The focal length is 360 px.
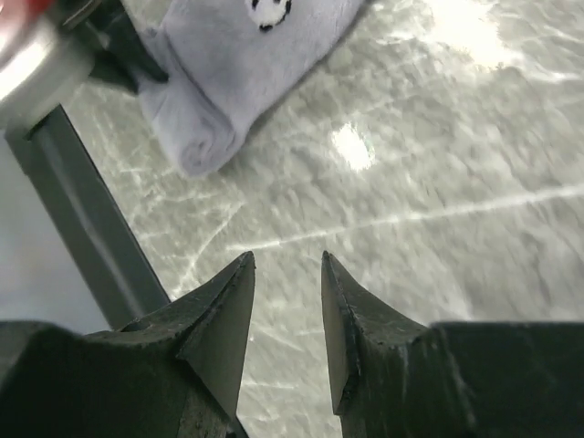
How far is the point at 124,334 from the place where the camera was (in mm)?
67

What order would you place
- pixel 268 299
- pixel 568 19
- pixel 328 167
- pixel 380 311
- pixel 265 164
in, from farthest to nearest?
1. pixel 268 299
2. pixel 265 164
3. pixel 328 167
4. pixel 568 19
5. pixel 380 311

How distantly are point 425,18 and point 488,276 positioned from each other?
6.16 inches

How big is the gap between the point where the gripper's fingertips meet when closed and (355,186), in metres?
0.113

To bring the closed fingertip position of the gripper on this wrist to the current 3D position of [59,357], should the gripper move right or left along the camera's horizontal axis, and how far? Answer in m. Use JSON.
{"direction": "left", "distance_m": 0.020}

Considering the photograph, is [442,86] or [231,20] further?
[231,20]

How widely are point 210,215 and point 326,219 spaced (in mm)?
113

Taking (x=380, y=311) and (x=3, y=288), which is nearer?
(x=380, y=311)

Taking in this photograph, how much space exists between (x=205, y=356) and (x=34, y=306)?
1.929 ft

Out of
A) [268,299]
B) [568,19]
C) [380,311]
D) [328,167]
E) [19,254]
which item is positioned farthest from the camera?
[19,254]

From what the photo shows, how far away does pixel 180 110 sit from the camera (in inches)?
11.23

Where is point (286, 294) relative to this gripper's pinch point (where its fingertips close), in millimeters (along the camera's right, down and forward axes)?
(-5, 44, 142)

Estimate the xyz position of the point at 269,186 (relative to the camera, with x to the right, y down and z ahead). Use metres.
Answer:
(-0.023, -0.024, 0.281)

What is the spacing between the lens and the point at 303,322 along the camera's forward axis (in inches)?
11.37

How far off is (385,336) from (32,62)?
0.514ft

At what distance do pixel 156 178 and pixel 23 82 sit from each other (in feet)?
0.699

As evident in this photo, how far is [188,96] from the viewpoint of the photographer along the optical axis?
0.289 metres

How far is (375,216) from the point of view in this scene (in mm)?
243

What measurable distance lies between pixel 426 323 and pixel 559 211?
0.104 metres

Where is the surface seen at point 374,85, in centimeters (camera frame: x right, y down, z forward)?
(4.8, -8.4, 22.7)

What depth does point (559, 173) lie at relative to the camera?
188mm

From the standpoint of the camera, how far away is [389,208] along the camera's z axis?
23.7 centimetres

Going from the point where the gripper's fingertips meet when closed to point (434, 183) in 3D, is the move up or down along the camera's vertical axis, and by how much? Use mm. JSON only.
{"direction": "up", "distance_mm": 39}

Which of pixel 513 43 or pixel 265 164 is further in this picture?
pixel 265 164

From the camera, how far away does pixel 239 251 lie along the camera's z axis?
30.9cm

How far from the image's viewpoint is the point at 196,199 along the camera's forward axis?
0.323 metres

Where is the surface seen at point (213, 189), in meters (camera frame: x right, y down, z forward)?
(-0.074, -0.024, 0.310)
